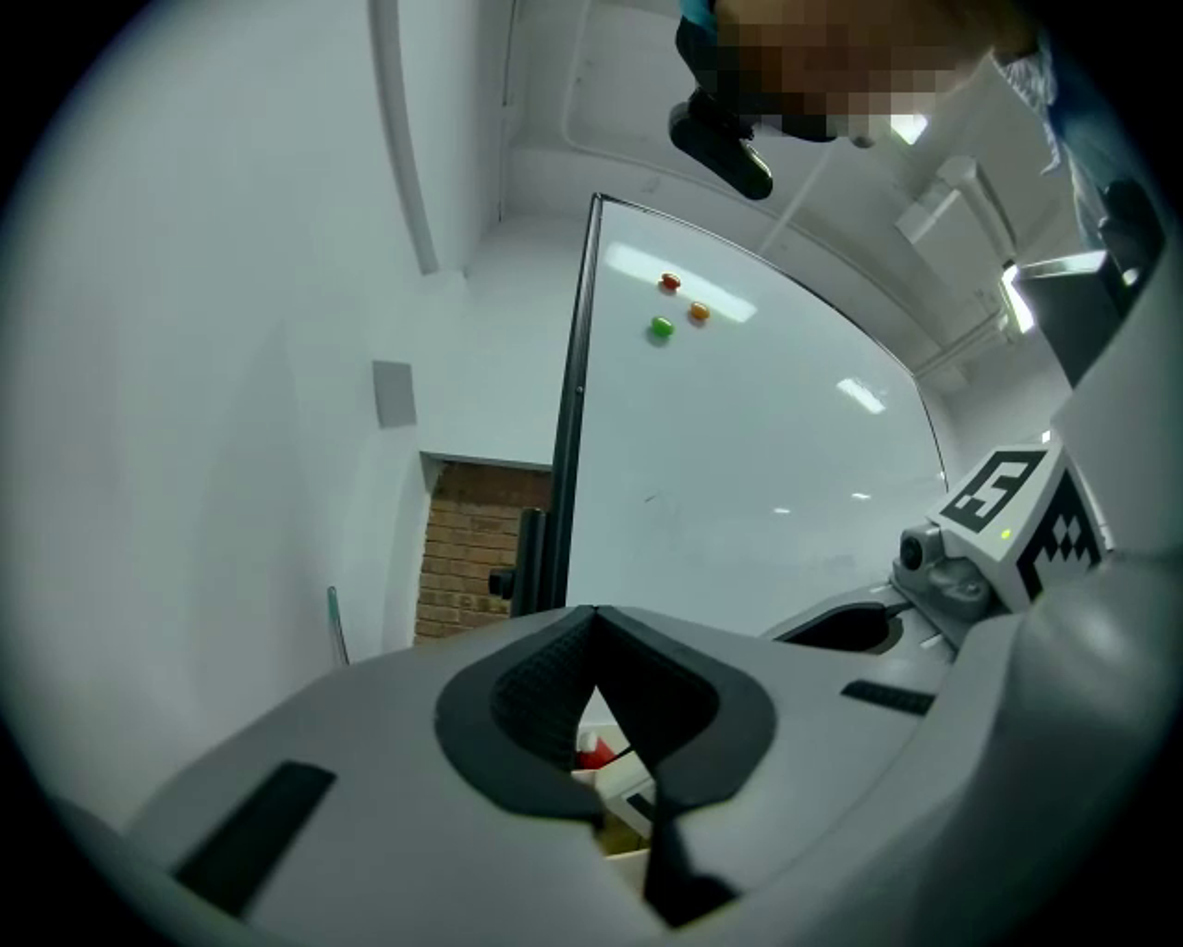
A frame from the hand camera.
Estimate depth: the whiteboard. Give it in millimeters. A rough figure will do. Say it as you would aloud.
Two hundred seventy-five millimetres.
